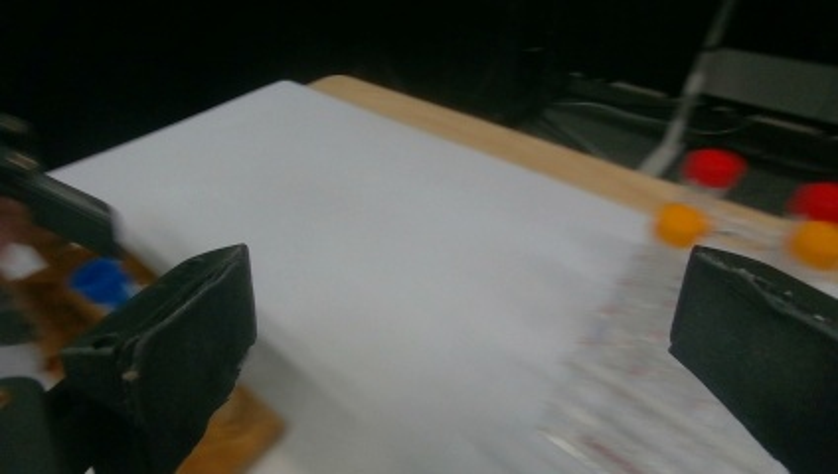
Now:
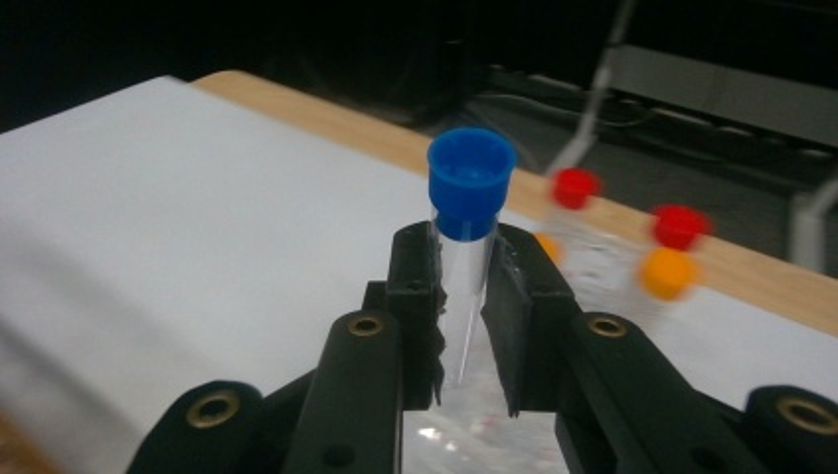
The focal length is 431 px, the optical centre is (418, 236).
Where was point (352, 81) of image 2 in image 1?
[433, 89]
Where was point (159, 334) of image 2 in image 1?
[306, 294]
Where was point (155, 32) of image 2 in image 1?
[263, 44]
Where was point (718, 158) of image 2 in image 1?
[831, 170]
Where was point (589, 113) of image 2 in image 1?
[678, 121]
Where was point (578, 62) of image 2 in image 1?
[666, 68]
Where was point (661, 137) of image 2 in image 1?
[759, 146]
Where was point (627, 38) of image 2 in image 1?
[726, 41]
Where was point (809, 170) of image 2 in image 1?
out of view
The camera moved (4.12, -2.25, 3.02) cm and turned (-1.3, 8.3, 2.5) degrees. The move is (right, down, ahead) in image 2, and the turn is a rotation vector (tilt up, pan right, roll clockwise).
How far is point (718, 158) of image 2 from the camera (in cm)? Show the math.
Same point in image 1: (831, 170)
Lens distortion: small
With the camera's turn undone = (831, 170) rotated by (1.3, -8.3, -2.5) degrees = (724, 153)
Parallax in x = 724 - 718 = 6 px, too small to triangulate
Depth ≈ 167.7 cm
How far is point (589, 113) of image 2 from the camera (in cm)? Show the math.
Same point in image 1: (678, 121)
Lens distortion: small
With the camera's turn undone = (678, 121) rotated by (1.3, -8.3, -2.5) degrees = (596, 110)
Parallax in x = 596 - 589 = 7 px, too small to triangulate
Depth ≈ 160.8 cm
